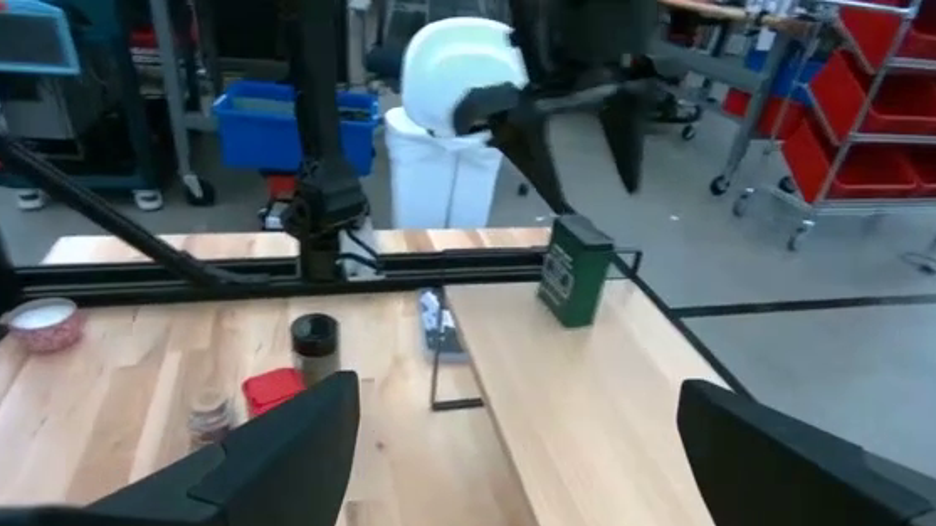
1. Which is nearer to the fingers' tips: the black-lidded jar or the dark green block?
The dark green block is closer.
